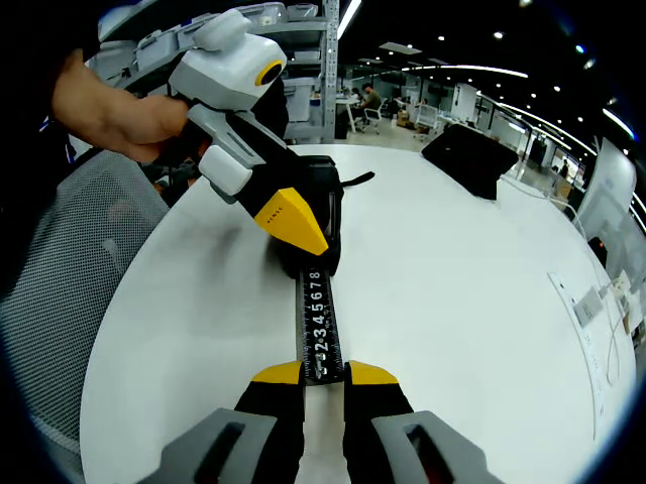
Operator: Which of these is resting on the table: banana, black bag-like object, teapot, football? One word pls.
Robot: Bag
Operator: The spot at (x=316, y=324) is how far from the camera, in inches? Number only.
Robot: 5.0
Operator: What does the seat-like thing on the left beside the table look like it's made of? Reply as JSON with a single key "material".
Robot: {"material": "mesh"}
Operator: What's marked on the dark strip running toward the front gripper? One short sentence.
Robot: It has white numbers and tick marks on black.
